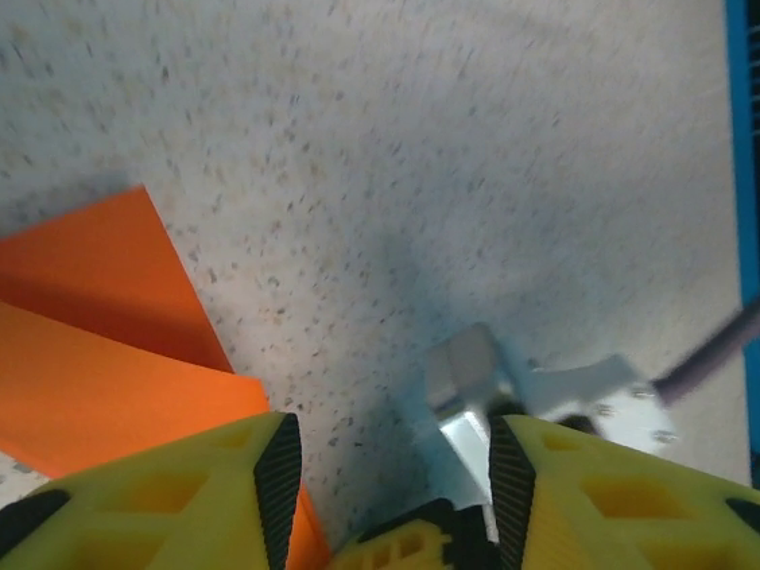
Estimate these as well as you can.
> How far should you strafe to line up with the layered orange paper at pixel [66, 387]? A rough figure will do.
0.09 metres to the left.
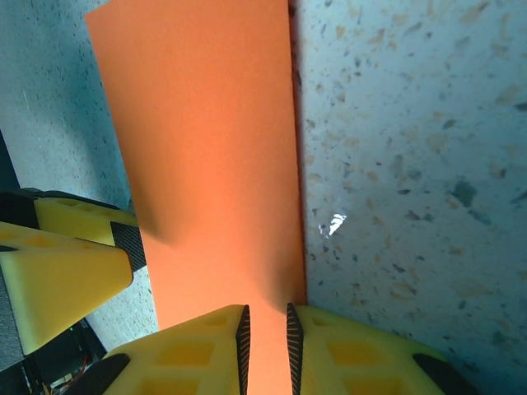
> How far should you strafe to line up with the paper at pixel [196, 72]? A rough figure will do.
0.02 metres to the left.
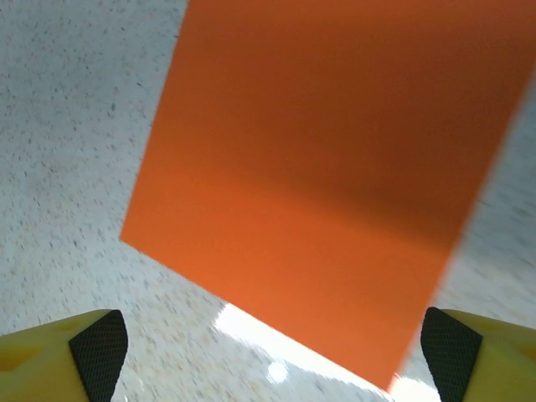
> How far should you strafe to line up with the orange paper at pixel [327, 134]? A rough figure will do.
0.03 metres to the right.
